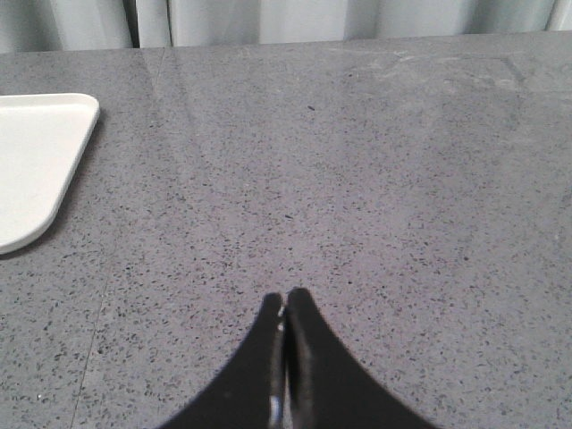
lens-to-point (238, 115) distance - 446 mm
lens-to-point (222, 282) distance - 277 mm
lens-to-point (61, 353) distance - 240 mm
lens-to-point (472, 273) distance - 284 mm
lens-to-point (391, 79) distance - 512 mm
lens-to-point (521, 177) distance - 364 mm
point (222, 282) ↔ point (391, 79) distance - 347 mm
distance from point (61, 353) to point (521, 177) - 354 mm
